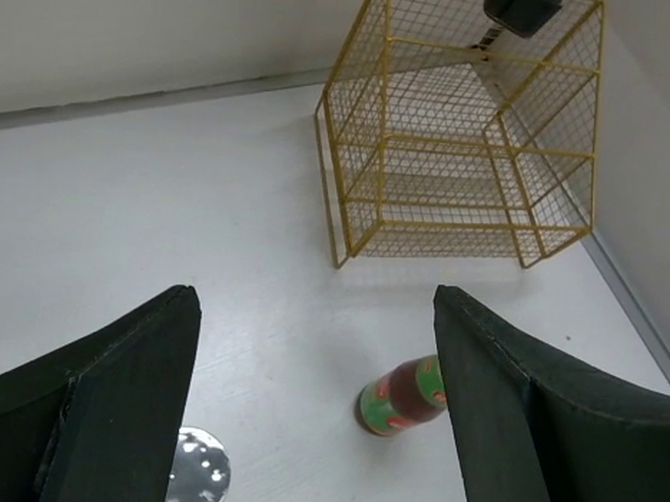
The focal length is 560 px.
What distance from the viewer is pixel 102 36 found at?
21.37 inches

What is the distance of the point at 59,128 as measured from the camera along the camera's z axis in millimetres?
579

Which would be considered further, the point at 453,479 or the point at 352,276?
the point at 352,276

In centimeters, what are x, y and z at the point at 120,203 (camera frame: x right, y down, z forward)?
(-21.6, -4.8, 56.5)

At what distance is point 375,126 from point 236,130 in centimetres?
16.9

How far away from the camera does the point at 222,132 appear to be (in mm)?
642

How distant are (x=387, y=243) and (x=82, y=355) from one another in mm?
562

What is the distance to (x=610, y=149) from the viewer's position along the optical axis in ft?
2.611

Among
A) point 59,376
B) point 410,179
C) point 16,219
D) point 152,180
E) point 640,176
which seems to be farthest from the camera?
point 640,176

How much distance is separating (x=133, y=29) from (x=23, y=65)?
10.9 centimetres

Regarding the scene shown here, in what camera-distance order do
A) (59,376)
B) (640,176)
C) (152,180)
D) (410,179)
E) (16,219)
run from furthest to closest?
(640,176) → (410,179) → (152,180) → (16,219) → (59,376)

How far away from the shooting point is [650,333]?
727 millimetres

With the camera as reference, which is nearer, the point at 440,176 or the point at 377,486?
the point at 377,486

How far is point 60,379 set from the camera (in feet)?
0.273

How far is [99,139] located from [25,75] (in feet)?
0.297

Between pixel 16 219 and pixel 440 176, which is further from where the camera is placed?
pixel 440 176

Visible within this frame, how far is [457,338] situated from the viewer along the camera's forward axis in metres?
0.122

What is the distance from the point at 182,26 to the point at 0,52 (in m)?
0.172

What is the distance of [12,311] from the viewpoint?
49.1 cm

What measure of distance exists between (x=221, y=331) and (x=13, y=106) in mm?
318

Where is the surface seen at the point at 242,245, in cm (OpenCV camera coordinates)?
(-9.7, -0.6, 58.9)

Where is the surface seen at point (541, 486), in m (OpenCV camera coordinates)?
(0.027, 0.031, 0.073)

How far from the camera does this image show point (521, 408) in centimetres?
8.0
